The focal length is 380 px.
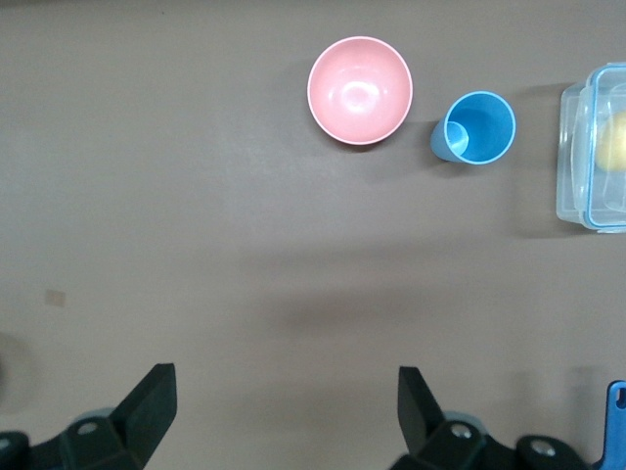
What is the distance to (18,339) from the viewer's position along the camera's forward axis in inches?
22.82

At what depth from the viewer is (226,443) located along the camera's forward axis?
593 mm

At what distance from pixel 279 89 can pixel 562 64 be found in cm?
40.0

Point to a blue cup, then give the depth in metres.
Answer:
(477, 129), 0.506 metres

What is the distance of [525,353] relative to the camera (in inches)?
22.46

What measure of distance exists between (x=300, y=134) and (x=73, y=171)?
338 mm

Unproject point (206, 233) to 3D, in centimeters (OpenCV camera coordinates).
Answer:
(-16.0, -0.4, 55.8)

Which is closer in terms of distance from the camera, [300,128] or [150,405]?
[150,405]

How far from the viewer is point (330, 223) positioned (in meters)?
0.554

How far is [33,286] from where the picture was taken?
571 mm

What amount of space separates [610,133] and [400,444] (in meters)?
0.536

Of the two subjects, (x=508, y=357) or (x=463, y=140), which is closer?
(x=463, y=140)

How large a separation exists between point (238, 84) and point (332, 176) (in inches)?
7.34

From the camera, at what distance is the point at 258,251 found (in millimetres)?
560

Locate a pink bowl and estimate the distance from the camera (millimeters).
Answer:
(360,90), 522 millimeters

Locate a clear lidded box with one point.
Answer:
(593, 147)

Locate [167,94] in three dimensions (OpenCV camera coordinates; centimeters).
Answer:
(-21.2, -20.3, 53.9)

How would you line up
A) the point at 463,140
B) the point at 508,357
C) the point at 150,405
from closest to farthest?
the point at 150,405 → the point at 463,140 → the point at 508,357

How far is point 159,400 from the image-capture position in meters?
0.134

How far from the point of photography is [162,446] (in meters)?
0.595
